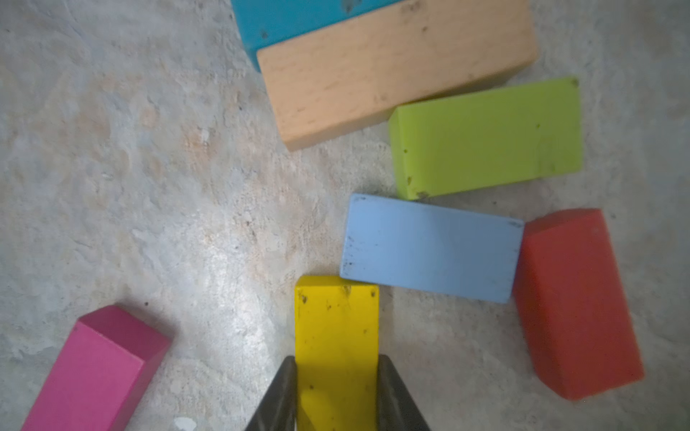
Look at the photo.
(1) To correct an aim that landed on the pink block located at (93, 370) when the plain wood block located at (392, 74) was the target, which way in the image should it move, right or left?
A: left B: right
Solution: B
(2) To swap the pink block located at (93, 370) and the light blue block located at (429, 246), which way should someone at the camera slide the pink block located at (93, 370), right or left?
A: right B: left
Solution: A
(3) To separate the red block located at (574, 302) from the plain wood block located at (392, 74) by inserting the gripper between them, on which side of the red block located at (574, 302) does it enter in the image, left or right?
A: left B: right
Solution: A
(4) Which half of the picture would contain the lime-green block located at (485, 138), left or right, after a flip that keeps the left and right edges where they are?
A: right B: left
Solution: A
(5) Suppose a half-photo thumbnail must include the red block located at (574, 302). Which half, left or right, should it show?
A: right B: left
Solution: A
